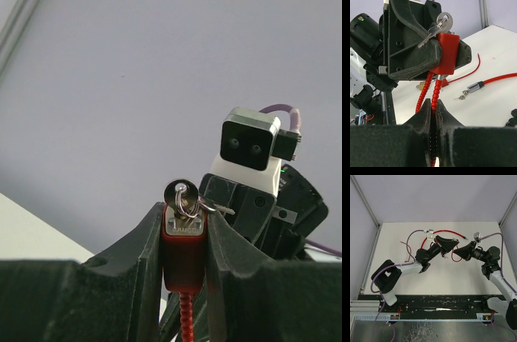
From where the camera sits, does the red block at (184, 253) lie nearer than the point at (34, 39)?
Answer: yes
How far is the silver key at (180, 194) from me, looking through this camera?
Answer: 116 millimetres
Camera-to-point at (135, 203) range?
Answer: 689 millimetres
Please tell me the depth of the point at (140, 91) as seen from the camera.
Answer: 643 millimetres
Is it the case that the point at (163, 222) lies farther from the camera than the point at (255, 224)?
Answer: no
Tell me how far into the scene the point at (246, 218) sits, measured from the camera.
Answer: 190 millimetres
